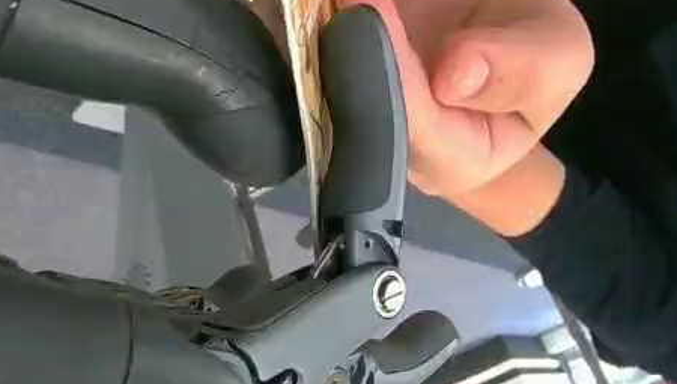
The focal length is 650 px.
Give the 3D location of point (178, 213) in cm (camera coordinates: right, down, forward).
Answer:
(-33.1, 4.3, 134.0)

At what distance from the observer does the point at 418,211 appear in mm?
2654

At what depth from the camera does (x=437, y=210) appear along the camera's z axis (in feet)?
8.80

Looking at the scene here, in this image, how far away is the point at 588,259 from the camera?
1.917ft

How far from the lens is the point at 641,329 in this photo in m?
0.61

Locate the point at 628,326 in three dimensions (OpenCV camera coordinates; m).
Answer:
(0.269, 0.124, 0.616)

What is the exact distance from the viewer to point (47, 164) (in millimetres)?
1796

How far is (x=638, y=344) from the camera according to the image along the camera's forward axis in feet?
2.04

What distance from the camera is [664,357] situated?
622 millimetres

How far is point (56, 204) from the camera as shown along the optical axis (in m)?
1.99

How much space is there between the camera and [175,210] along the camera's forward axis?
4.377 ft
